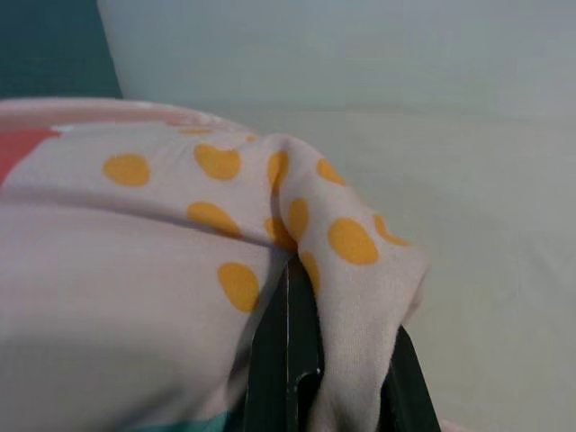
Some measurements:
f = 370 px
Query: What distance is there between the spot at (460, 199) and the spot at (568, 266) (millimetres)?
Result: Approximately 149 millimeters.
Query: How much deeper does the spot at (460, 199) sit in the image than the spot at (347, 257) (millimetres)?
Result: Approximately 438 millimeters.
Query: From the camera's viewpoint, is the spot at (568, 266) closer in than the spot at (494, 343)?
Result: No.
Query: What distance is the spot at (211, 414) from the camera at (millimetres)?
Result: Approximately 75 millimeters.
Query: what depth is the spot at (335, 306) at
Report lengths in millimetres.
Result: Approximately 71 millimeters.
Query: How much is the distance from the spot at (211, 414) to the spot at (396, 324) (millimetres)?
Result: Approximately 42 millimeters.
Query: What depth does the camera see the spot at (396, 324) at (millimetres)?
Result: Approximately 67 millimeters.
